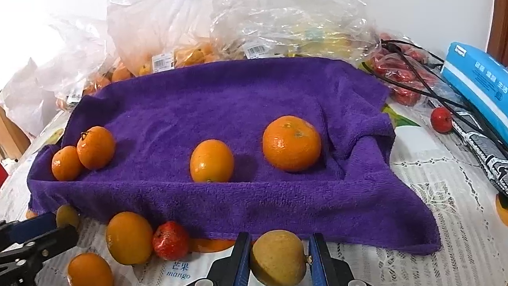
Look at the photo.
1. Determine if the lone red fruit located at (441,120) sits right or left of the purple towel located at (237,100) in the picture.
right
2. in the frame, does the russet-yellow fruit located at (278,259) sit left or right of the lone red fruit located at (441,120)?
left
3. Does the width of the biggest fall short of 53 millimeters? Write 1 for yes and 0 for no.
1
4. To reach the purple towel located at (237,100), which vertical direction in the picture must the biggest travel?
up
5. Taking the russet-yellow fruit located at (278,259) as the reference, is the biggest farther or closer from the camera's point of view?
farther
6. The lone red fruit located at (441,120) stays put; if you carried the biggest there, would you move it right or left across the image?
right
